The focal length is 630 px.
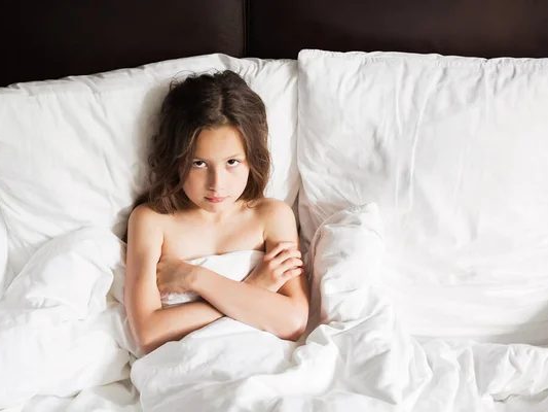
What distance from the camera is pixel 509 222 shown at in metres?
1.26

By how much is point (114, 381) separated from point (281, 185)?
0.53 m

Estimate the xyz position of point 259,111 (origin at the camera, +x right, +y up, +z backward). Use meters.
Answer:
(-0.03, 0.19, -1.27)

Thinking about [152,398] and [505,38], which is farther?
[505,38]

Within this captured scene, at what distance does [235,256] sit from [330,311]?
22 centimetres

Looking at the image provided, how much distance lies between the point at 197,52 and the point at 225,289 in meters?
0.55

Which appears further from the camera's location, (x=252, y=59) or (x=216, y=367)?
(x=252, y=59)

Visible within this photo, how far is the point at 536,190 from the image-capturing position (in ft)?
4.09

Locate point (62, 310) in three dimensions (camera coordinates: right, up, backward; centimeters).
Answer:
(-39, -19, -114)

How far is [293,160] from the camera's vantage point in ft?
4.51

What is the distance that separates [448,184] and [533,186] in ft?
0.53

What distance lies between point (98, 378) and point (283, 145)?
595 mm

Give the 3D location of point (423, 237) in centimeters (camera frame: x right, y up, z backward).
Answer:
(31, -6, -130)

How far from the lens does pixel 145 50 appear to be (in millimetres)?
1372

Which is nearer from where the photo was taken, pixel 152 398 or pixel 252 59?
pixel 152 398

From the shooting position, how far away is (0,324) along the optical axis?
3.59ft

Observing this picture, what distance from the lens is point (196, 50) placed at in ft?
4.60

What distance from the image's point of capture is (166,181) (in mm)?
1255

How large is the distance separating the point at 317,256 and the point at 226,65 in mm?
460

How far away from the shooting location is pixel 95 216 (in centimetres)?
128

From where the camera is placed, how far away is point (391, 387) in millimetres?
1032
